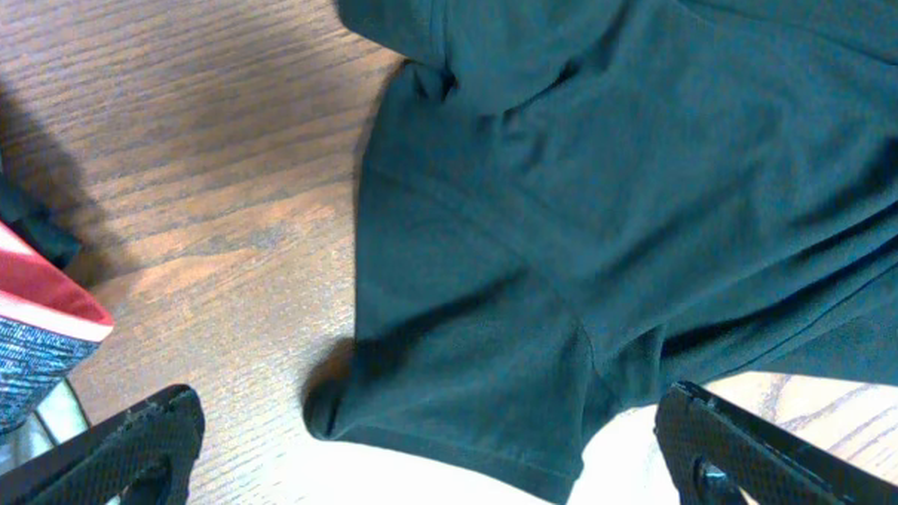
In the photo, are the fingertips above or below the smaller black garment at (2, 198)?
below
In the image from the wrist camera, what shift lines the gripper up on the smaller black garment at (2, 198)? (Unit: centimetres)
left 16.5, up 0.5
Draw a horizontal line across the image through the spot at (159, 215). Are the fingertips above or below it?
below
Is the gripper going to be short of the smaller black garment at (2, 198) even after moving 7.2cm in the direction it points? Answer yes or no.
yes
